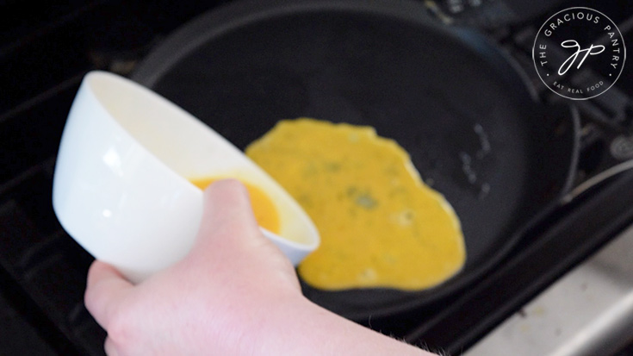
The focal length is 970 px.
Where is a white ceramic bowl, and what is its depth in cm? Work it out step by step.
Position in the image: (148, 178)
Opposite edges: (60, 144), (316, 245)
Apparent span = √((316 - 60)² + (245 - 144)²) = 275 px
Actual span ≈ 12.3 cm
Depth = focal length · actual span / apparent span = 970 · 12.3 / 275 = 43.4 cm
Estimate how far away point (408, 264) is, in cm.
57.5
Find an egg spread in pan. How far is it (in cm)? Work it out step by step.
Position in the image: (363, 206)
Opposite edges: (273, 128), (443, 280)
Apparent span = √((443 - 273)² + (280 - 128)²) = 228 px
Actual span ≈ 14.0 cm
Depth = focal length · actual span / apparent span = 970 · 14.0 / 228 = 59.6 cm
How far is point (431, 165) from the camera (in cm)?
61.3
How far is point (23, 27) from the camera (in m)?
0.553
